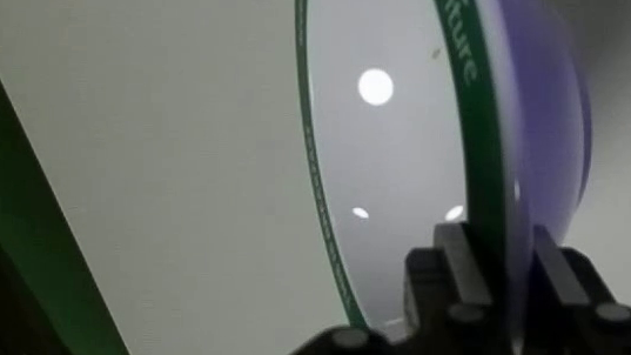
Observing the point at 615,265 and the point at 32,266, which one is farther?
the point at 32,266

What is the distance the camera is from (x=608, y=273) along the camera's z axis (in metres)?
0.318

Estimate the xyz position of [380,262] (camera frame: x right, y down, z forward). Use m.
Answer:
(0.021, 0.028, 0.263)

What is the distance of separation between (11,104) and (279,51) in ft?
1.280

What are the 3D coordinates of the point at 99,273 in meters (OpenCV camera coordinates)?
(-0.173, 0.077, 0.649)

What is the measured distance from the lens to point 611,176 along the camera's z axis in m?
0.302

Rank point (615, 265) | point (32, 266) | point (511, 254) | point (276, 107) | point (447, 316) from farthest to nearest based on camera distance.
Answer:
point (32, 266) → point (276, 107) → point (615, 265) → point (511, 254) → point (447, 316)

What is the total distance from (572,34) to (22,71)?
445mm

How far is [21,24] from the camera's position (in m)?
0.585

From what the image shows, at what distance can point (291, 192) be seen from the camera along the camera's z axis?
0.438m

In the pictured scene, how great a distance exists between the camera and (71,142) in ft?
1.969

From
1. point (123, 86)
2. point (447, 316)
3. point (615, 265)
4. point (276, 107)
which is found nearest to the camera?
point (447, 316)

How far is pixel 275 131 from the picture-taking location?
43.1 cm

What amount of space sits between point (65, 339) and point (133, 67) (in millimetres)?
292

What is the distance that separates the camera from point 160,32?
47.1cm

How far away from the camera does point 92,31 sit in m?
0.522

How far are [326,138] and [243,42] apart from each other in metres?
0.172

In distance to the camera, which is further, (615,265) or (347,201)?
(615,265)

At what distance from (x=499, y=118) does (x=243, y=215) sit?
0.350 meters

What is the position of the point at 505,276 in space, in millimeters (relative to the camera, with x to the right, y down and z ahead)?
(35, 18, 145)

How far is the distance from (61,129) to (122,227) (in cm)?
8.6

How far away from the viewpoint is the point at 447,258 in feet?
0.492

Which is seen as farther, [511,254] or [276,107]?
[276,107]
